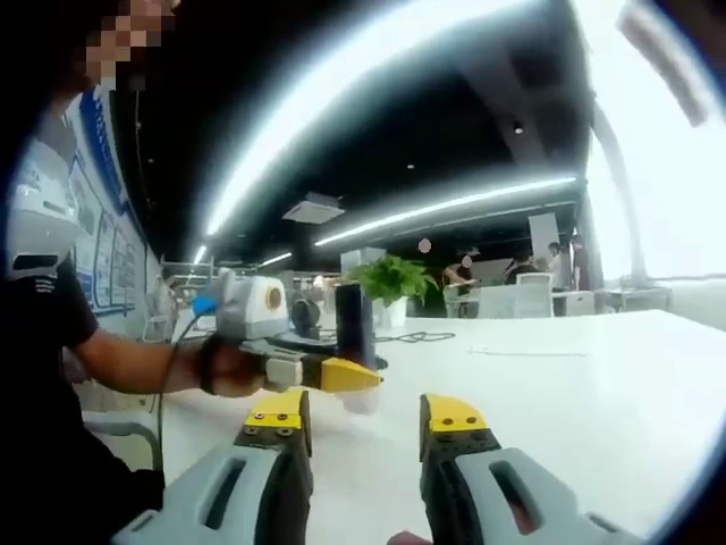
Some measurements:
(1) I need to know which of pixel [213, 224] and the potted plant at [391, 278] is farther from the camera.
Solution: Pixel [213, 224] is deeper.
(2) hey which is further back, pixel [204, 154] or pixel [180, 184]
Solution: It would be pixel [180, 184].
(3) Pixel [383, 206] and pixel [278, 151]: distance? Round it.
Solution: Straight line: 7 feet.
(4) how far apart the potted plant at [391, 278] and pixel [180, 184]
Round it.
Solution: It's about 12 feet.
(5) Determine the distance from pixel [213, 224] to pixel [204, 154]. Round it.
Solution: Somewhere around 7 feet.
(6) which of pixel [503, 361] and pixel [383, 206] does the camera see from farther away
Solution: pixel [383, 206]
